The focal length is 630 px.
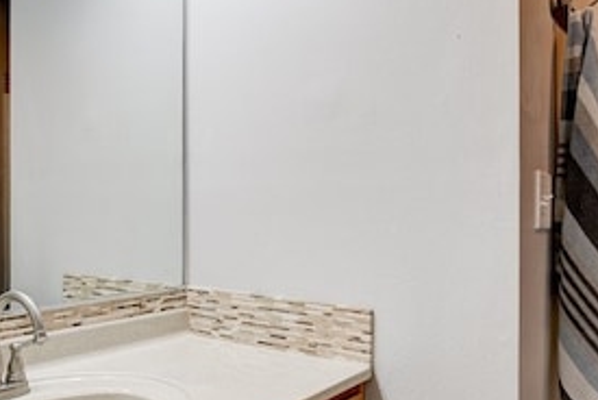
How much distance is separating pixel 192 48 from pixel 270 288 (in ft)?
2.29

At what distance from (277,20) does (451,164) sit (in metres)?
0.58

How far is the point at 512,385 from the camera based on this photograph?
129 centimetres

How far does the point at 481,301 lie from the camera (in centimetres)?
131

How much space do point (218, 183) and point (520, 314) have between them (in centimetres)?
82

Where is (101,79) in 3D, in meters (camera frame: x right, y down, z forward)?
(-0.55, -0.33, 1.69)

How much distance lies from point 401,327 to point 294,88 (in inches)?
24.4

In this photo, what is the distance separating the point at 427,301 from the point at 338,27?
66 cm

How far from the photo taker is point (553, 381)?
60.7 inches

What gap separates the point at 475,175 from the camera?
4.31 ft

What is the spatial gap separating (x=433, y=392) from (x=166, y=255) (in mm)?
794

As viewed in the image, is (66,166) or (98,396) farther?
(66,166)

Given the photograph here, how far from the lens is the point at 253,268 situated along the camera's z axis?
1.63 metres

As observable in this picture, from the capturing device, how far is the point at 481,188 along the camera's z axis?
1.31m

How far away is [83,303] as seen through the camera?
1.53 metres

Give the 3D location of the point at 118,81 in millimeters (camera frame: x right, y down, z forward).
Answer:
(-507, -331, 1713)

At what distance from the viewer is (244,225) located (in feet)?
5.38

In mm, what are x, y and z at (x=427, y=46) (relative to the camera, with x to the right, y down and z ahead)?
(271, -331, 1370)

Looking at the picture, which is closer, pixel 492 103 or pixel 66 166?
pixel 492 103

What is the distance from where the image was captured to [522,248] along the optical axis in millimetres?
1307
